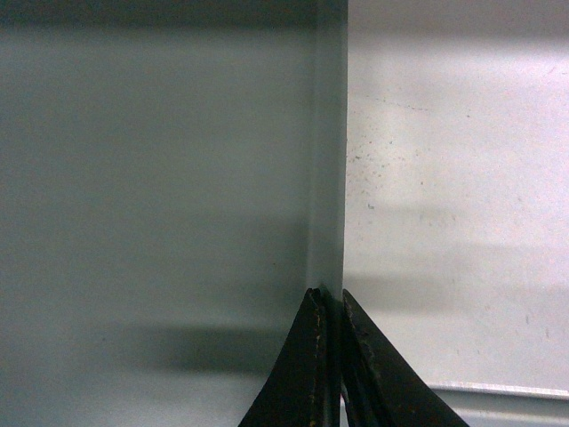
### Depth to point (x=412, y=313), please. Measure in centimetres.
12.3 centimetres

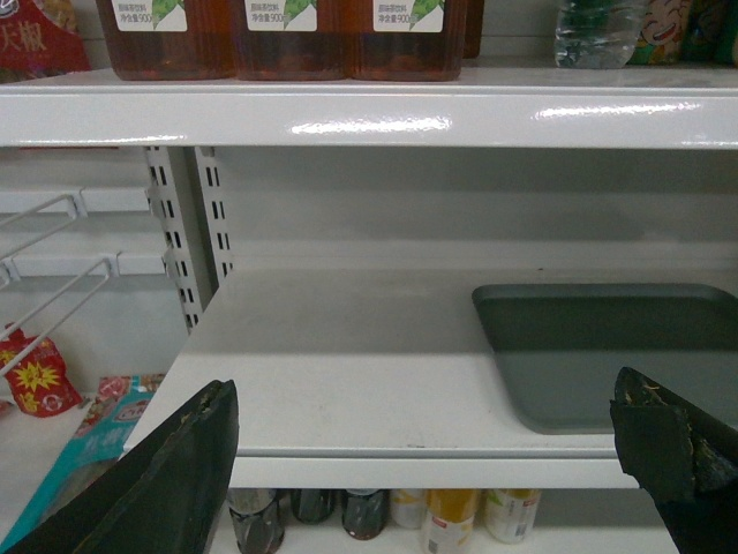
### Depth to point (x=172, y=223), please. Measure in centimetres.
65.5 centimetres

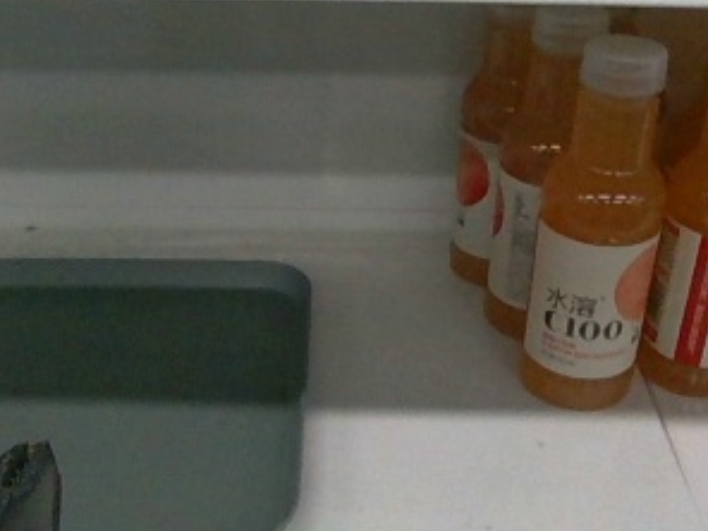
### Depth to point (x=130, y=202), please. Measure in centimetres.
67.4 centimetres

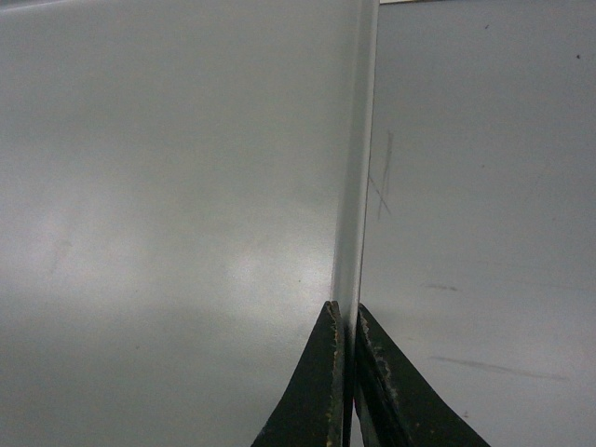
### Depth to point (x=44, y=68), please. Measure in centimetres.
18.1 centimetres

